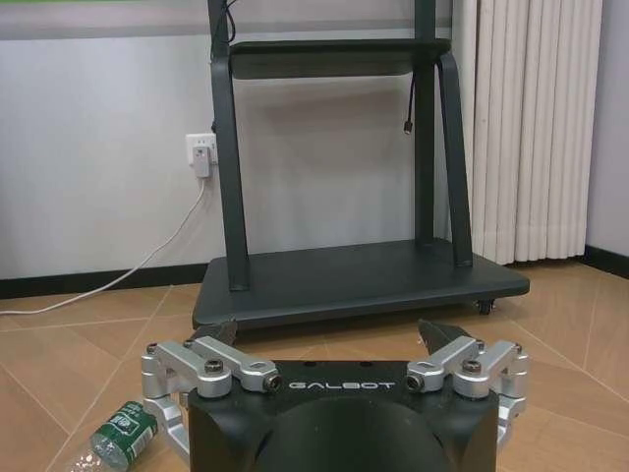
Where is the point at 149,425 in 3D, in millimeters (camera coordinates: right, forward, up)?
(-204, 486, -238)

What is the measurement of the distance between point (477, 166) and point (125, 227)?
0.999 metres

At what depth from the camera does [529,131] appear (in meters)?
1.022

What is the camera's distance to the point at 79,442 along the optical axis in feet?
1.735

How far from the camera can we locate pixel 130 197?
42.89 inches

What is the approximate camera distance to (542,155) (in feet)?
3.407

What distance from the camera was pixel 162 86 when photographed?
1.035 metres

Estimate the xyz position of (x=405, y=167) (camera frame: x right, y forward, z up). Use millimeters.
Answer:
(288, 1160, 215)

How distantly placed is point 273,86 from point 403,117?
38.7cm

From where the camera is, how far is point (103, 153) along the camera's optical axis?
1.056m

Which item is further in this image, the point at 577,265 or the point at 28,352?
the point at 577,265

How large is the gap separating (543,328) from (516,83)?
0.632 metres

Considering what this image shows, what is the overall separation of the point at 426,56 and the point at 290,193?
1.649 feet

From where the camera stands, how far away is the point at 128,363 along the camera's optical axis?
2.385 feet

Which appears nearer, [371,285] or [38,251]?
[371,285]

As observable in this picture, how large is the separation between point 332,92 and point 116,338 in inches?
32.95

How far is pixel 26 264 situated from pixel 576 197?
1580 millimetres

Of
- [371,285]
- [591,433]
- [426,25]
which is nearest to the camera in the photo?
[591,433]

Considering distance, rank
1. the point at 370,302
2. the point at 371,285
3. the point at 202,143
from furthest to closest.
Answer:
the point at 202,143, the point at 371,285, the point at 370,302

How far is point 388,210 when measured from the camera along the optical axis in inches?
46.56

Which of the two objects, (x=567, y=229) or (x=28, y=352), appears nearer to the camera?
(x=28, y=352)

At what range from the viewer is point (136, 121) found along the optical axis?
1.047m

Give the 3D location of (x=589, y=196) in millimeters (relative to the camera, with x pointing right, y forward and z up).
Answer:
(805, 1099, 123)
